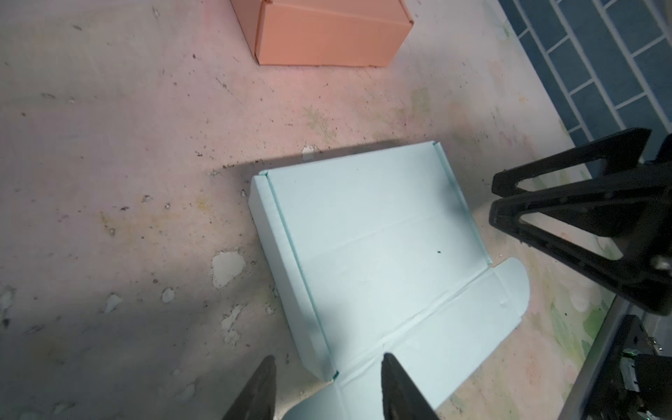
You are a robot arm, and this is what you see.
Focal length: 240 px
**What's the camera's distance to the spot at pixel (165, 212)? Tell me briefly.**
Looks like 13.7 centimeters.

**Can you tell how far the spot at pixel (179, 243) is from the camera? Tell me briefly.**
13.7 centimeters or so.

**Which sits further from the lens, the spot at pixel (215, 54) or the spot at pixel (559, 78)? Answer in a sentence.**
That would be the spot at pixel (559, 78).

